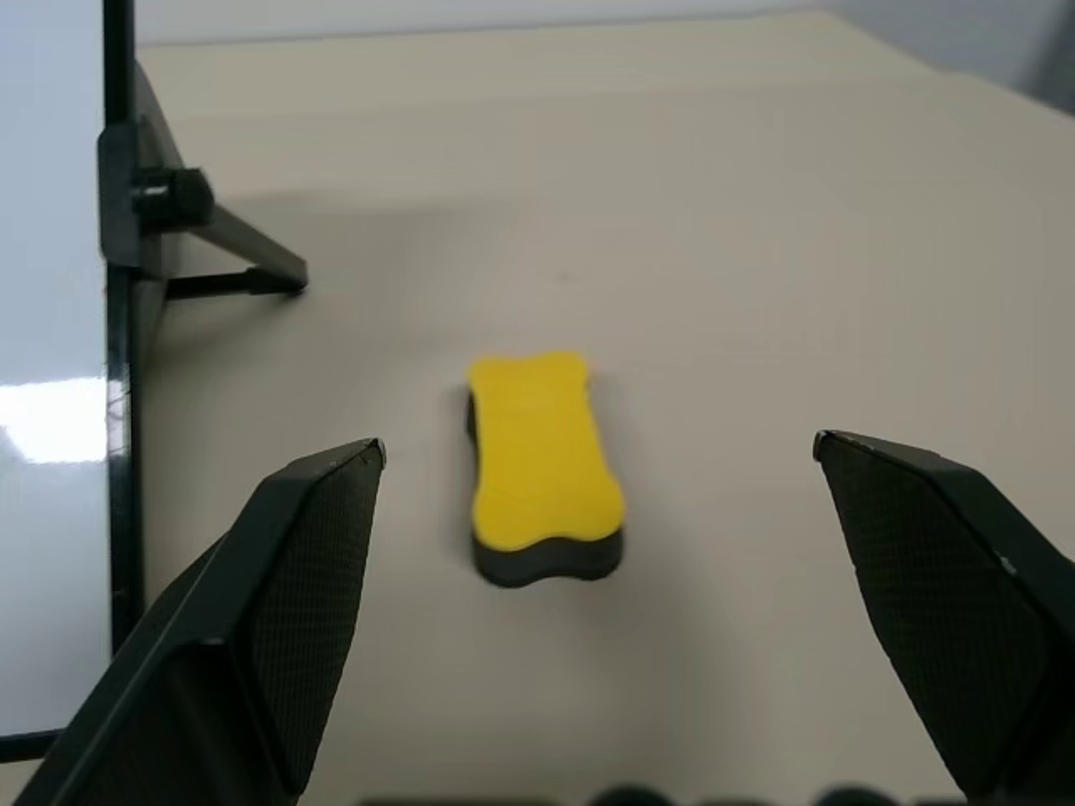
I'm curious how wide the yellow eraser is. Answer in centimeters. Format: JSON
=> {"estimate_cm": 3.4}
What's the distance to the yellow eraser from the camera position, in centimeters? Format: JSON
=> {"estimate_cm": 17.1}
